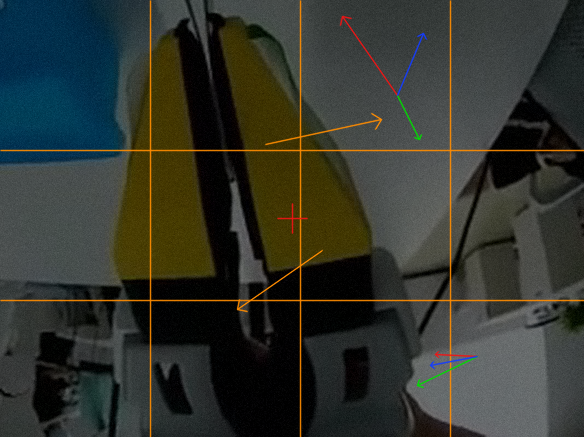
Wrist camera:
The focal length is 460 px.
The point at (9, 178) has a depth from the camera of 34.3 centimeters.
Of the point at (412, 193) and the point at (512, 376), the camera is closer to the point at (412, 193).
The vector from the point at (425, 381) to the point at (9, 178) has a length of 446.2 centimeters.
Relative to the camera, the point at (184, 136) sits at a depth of 7.7 centimeters.
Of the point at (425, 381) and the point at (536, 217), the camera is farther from the point at (425, 381).
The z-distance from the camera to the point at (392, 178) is 40.4 centimeters.
